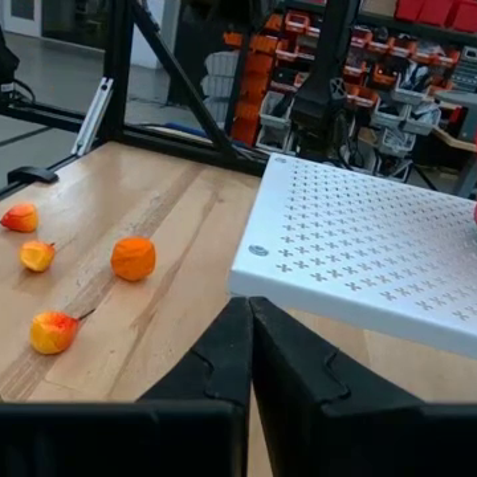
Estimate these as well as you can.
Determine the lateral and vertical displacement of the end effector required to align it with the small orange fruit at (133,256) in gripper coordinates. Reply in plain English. Aligning the claw with the small orange fruit at (133,256) in the gripper's frame takes 0.077 metres left and 0.095 metres down.
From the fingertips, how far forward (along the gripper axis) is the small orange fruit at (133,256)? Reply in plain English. The along-axis distance from the fingertips to the small orange fruit at (133,256) works out to 0.265 metres.
